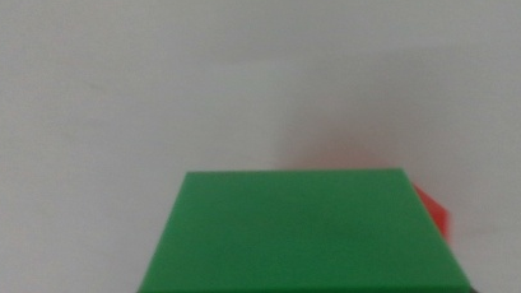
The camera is 21.0 centimetres above the table.
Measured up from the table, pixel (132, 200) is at 0.0 centimetres.
